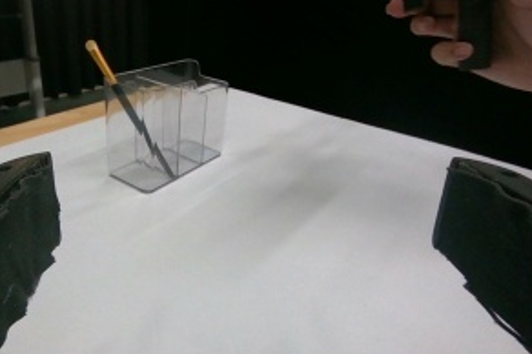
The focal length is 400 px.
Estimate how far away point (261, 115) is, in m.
0.61
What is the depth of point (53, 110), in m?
2.33
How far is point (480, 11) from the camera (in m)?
0.31
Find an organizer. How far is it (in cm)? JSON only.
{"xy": [170, 124], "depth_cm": 37.6}
